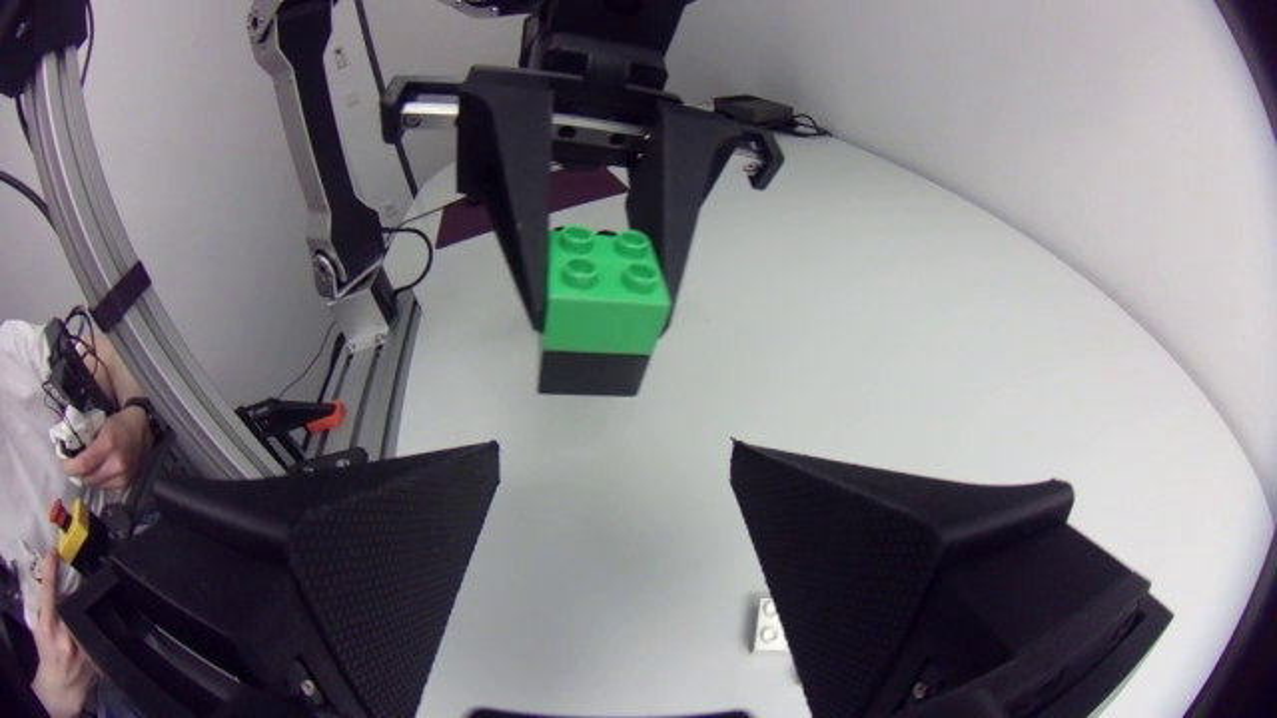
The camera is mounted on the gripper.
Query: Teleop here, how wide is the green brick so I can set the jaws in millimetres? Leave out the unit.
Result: 31
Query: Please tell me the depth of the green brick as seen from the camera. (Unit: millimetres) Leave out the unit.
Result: 115
